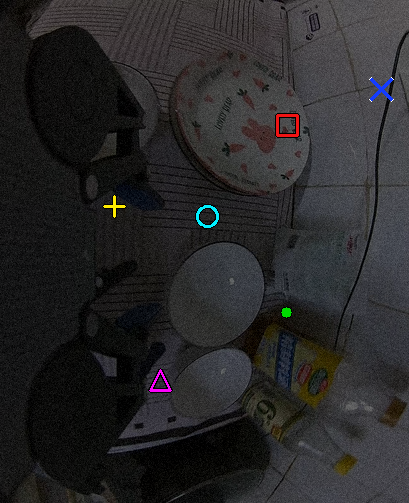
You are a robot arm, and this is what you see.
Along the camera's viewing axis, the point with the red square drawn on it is 293 millimetres out.
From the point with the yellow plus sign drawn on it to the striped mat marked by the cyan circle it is 113 millimetres.
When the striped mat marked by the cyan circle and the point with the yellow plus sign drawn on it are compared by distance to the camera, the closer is the point with the yellow plus sign drawn on it.
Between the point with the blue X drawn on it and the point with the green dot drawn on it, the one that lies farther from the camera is the point with the green dot drawn on it.
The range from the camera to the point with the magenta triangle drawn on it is 293 millimetres.
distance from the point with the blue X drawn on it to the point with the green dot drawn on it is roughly 385 millimetres
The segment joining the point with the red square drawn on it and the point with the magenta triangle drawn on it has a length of 408 millimetres.
